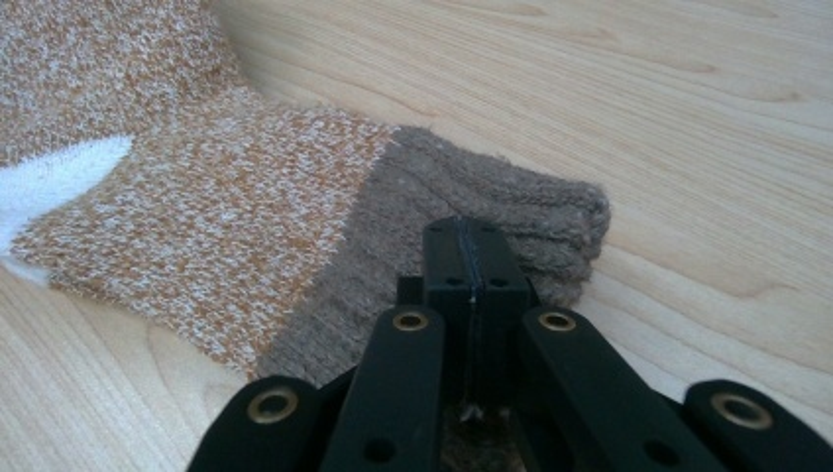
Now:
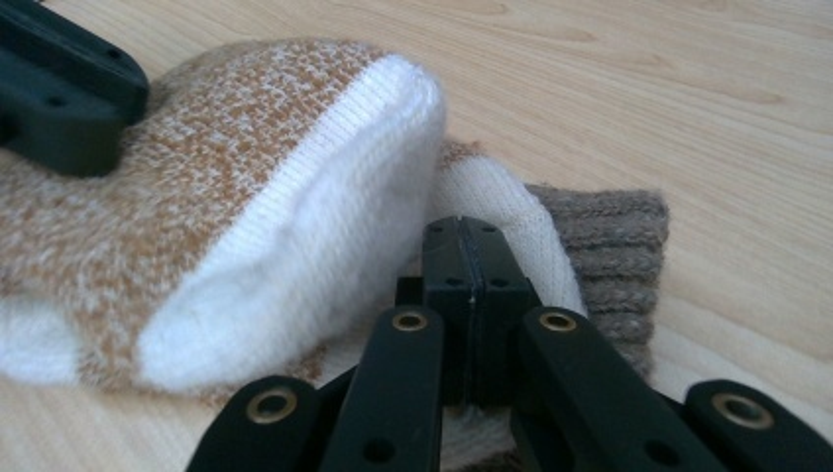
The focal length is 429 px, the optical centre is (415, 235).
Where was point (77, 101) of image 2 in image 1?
moved
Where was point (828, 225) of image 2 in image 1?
[750, 179]
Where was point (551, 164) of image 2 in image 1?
[497, 127]
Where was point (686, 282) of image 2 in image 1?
[620, 231]
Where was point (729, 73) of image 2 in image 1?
[668, 45]
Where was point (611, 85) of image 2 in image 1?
[558, 56]
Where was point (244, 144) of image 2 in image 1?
moved
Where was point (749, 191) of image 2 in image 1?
[682, 150]
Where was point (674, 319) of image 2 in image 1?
[608, 265]
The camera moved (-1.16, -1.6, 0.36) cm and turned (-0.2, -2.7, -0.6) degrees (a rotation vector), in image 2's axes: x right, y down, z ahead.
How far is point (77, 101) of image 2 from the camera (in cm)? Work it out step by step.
In image 1: it moved, so can't triangulate
Depth by eye ≈ 10.2 cm
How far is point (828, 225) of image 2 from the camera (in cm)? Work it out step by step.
In image 1: (750, 179)
Lens distortion: small
Corrected for the turn = (750, 179) rotated by (0.2, 2.7, 0.6) degrees = (785, 179)
Shift in y = 179 - 225 = -46 px
Pixels from centre = 179 - 235 = -56 px
Depth = (focal length * move down - pixels from centre * move ahead) / shift = (429 * (-1.6) - (-56) * 0.36) / (-46) = (-686.4 - (-20.16)) / (-46) = -666.24 / (-46) = 14.5 cm
